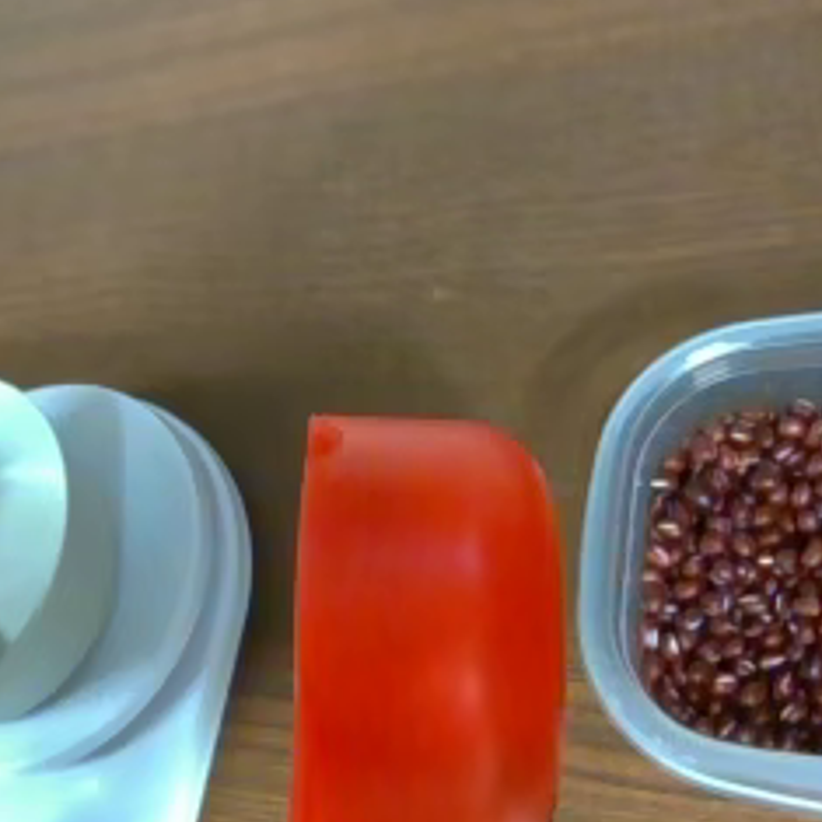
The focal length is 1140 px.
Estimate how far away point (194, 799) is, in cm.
36.6
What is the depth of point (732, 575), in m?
0.284
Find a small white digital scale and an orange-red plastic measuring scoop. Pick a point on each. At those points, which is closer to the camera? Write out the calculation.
Small white digital scale: pixel (54, 795), depth ≈ 38.0 cm
Orange-red plastic measuring scoop: pixel (428, 736), depth ≈ 9.4 cm
Comparison: 9.4 < 38.0
Closer: orange-red plastic measuring scoop
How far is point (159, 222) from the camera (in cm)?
48.6
